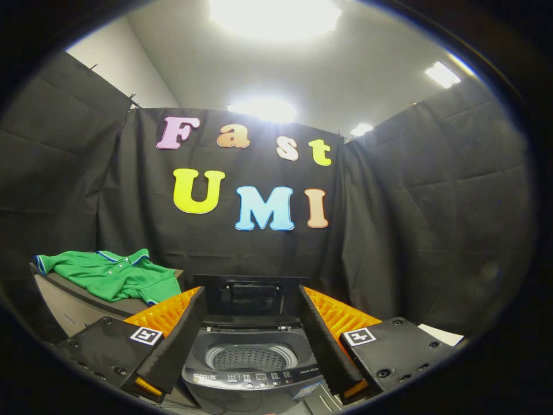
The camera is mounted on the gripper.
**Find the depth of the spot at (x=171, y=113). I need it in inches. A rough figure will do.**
Roughly 44in.

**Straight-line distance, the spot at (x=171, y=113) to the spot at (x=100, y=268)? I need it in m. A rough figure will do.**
Roughly 1.36m.

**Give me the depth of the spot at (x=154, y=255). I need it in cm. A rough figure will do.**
Roughly 90cm.

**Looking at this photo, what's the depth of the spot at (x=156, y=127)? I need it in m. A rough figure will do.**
Roughly 1.06m.

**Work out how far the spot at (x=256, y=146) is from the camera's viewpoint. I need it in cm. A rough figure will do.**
Roughly 127cm.

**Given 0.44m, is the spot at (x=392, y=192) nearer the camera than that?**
No.

